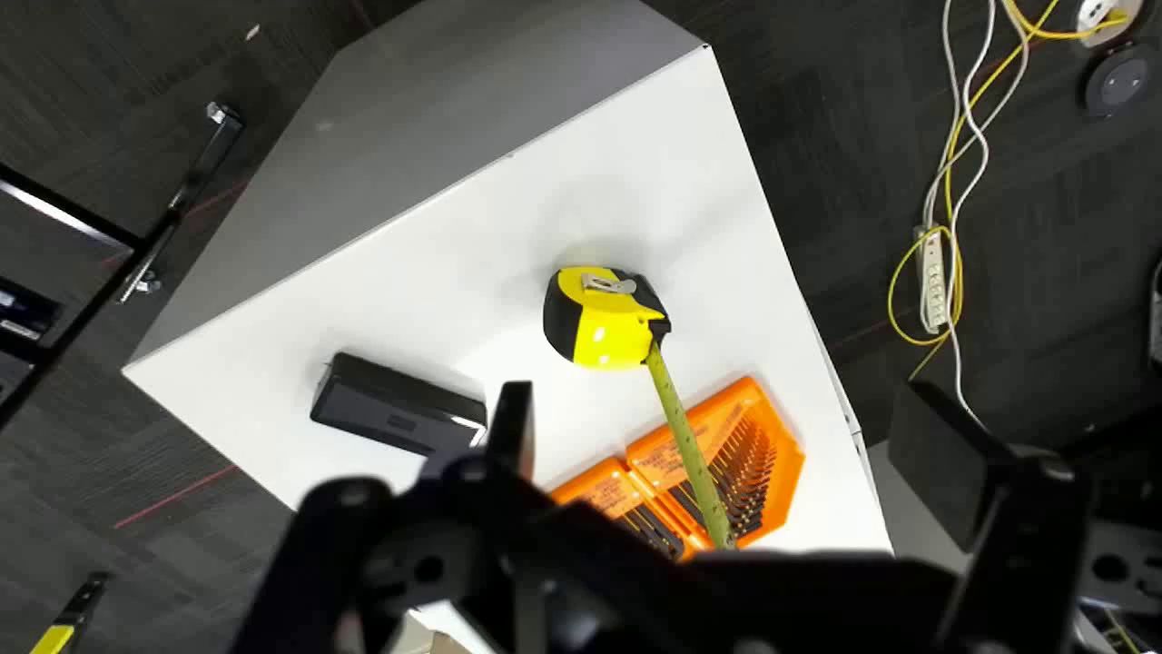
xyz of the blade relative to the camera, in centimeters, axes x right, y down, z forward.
(5.3, 5.8, 35.5)
